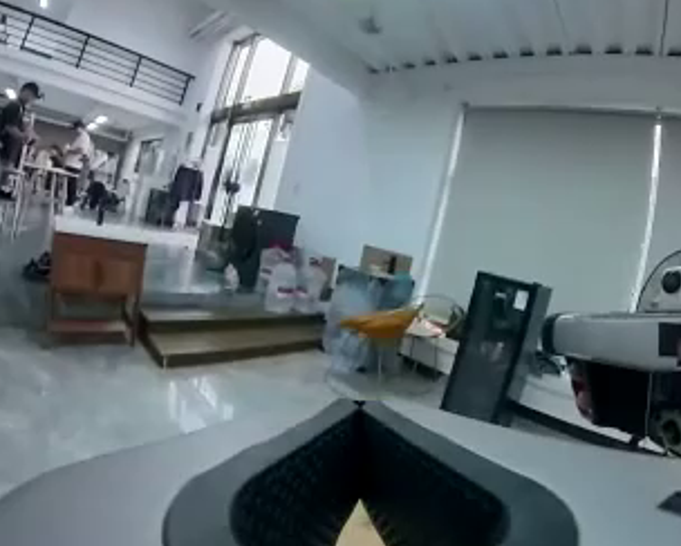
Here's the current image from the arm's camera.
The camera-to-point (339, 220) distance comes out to 383 cm.
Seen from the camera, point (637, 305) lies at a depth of 196 cm.
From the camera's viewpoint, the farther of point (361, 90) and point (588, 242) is point (361, 90).
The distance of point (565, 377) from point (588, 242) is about 107 cm.
